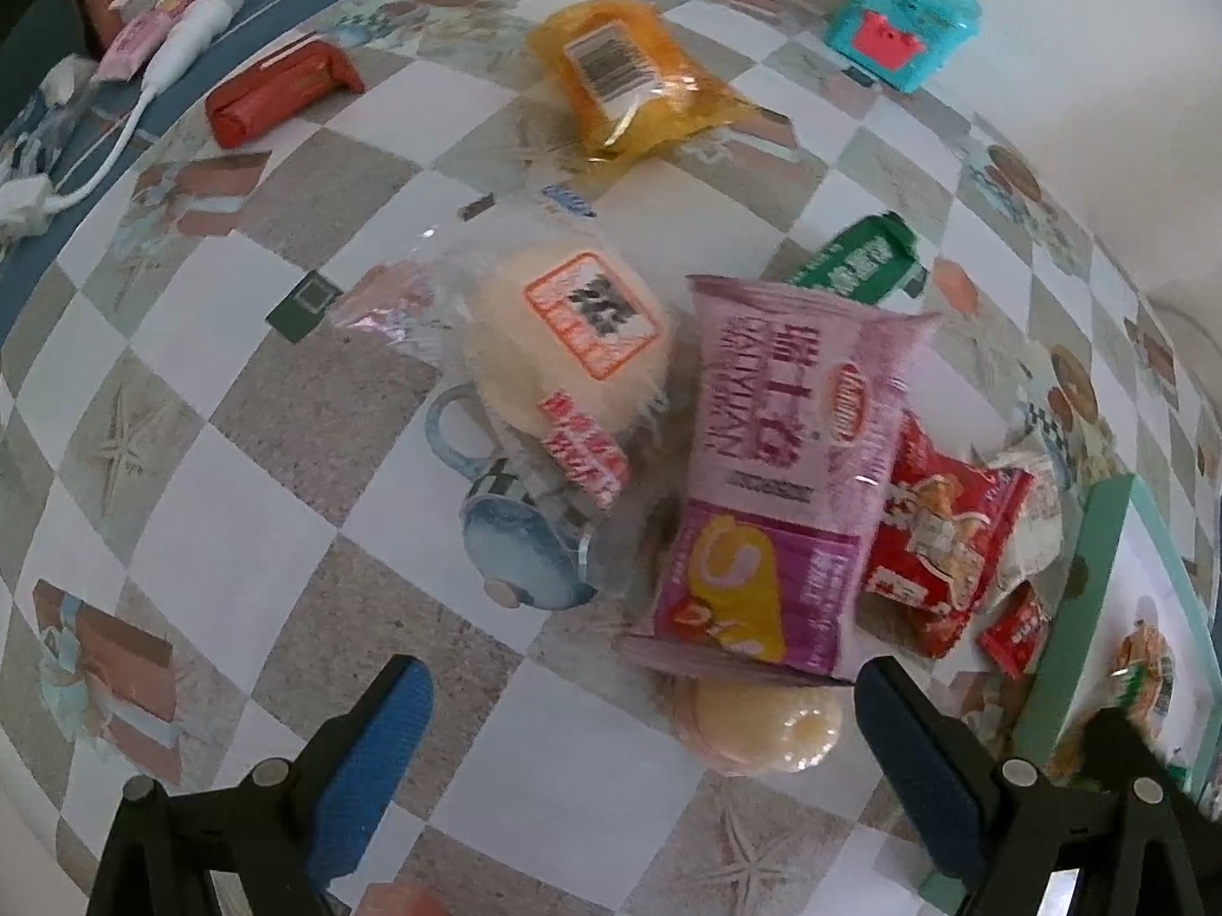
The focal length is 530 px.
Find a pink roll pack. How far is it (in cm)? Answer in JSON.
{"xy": [780, 482], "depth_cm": 11.0}
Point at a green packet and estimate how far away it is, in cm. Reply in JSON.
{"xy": [860, 260], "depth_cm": 14.1}
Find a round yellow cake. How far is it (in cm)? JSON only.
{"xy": [767, 726], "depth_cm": 12.3}
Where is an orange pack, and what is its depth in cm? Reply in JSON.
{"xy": [624, 79], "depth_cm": 13.8}
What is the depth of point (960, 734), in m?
0.075
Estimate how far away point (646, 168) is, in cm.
18.0
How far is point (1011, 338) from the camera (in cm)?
21.1
